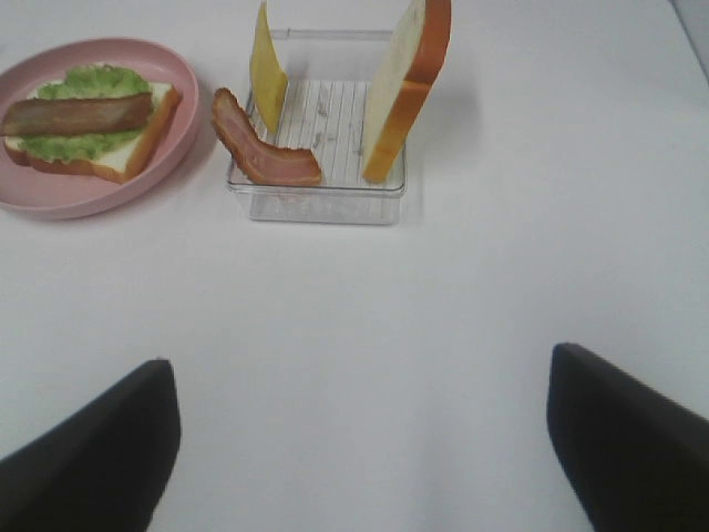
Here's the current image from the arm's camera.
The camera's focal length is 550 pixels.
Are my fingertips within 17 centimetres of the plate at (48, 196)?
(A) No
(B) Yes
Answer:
A
